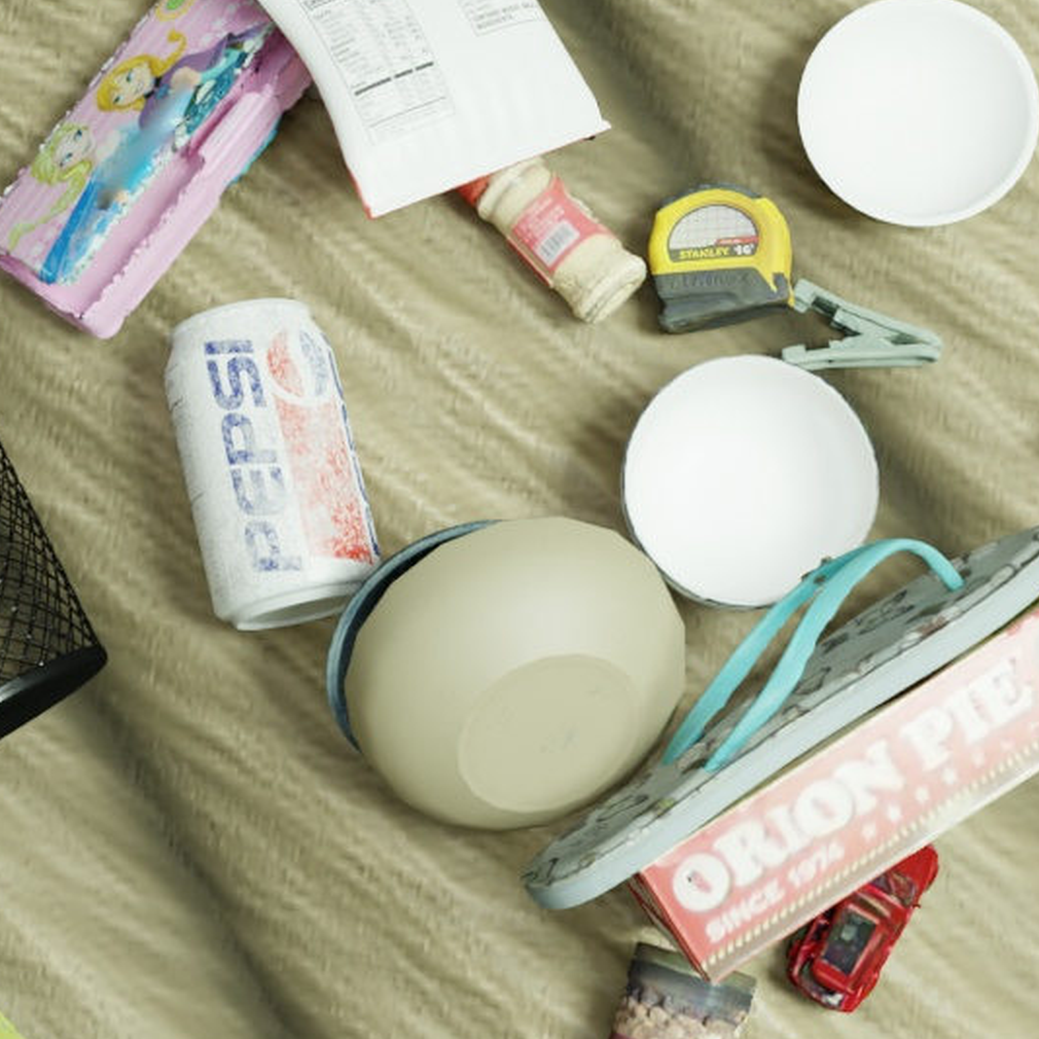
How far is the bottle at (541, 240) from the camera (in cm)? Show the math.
Opposite edges: (495, 173), (624, 305)
Actual size ≈ 8.6 cm
Size in the image = √((624 − 495)² + (305 − 173)²) = 185 px
Focal length ≈ 1790 px
Depth = focal length × actual size / size in the image = 1790 × 8.6 / 185 = 83.2 cm
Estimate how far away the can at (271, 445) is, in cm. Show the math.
Opposite edges: (232, 303), (304, 623)
Actual size ≈ 14.9 cm
Size in the image = √((304 − 232)² + (623 − 303)²) = 328 px
Depth = focal length × actual size / size in the image = 1790 × 14.9 / 328 = 81.3 cm
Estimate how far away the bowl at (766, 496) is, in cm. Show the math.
Opposite edges: (622, 482), (879, 482)
Actual size ≈ 11.6 cm
Size in the image = 879 − 622 = 257 px
Depth = focal length × actual size / size in the image = 1790 × 11.6 / 257 = 80.8 cm
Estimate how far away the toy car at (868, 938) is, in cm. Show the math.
Opposite edges: (923, 846), (831, 1010)
Actual size ≈ 8.4 cm
Size in the image = √((923 − 831)² + (1010 − 846)²) = 188 px
Depth = focal length × actual size / size in the image = 1790 × 8.4 / 188 = 80.0 cm
